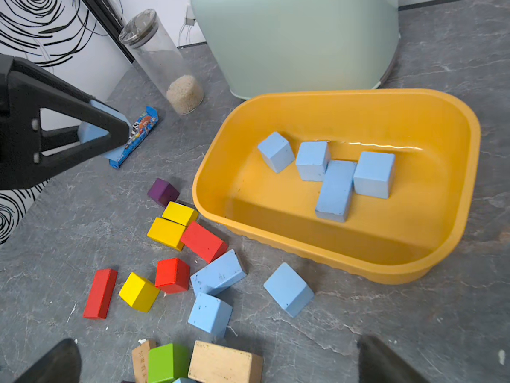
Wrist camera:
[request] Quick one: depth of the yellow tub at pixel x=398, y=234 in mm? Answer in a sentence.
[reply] From the lens, the yellow tub at pixel x=398, y=234 is about 262 millimetres away.
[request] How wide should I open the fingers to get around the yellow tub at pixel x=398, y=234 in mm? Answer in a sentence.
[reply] The breadth of the yellow tub at pixel x=398, y=234 is about 167 millimetres.
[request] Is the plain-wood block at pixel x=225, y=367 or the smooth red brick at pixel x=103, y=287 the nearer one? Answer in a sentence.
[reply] The nearer to the camera, of the plain-wood block at pixel x=225, y=367 and the smooth red brick at pixel x=103, y=287, is the plain-wood block.
